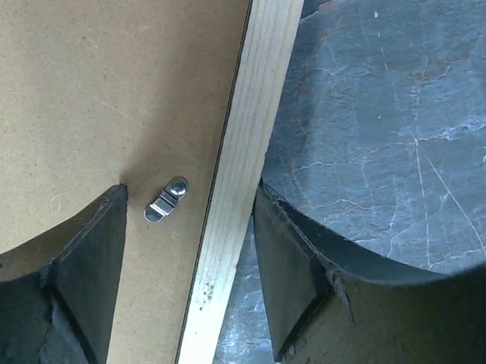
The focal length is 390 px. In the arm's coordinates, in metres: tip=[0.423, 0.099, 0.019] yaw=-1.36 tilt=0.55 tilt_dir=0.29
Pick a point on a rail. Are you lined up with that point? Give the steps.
Rail: at (260, 83)
Spot straight below the gripper: (189, 189)
Error right in the picture ≈ 0.024 m
Error up in the picture ≈ 0.043 m
Picture right, in the arm's axes = (cos(yaw), sin(yaw)) = (cos(-1.36), sin(-1.36)) = (0.209, -0.978)
Picture up, in the arm's axes = (-sin(yaw), cos(yaw)) = (0.978, 0.209)
Move = error right × picture right + error up × picture up = 0.024 × (0.209, -0.978) + 0.043 × (0.978, 0.209) = (0.047, -0.014) m
Target = tip + move = (0.423, 0.099) + (0.047, -0.014) = (0.470, 0.085) m
Length of the move = √(0.047² + (-0.014)²) = 0.049 m
Lined up (within 0.02 m)? 0.049 ≥ 0.02, so no
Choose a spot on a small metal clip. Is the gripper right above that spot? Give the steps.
Small metal clip: at (166, 199)
Spot straight below the gripper: (189, 189)
Error right in the picture ≈ -0.008 m
Error up in the picture ≈ -0.004 m
Picture right, in the arm's axes = (cos(yaw), sin(yaw)) = (cos(-1.36), sin(-1.36)) = (0.209, -0.978)
Picture up, in the arm's axes = (-sin(yaw), cos(yaw)) = (0.978, 0.209)
Move = error right × picture right + error up × picture up = -0.008 × (0.209, -0.978) + (-0.004) × (0.978, 0.209) = (-0.006, 0.007) m
Target = tip + move = (0.423, 0.099) + (-0.006, 0.007) = (0.417, 0.106) m
Length of the move = √((-0.006)² + 0.007²) = 0.009 m
Lined up (within 0.02 m)? 0.009 < 0.02, so yes
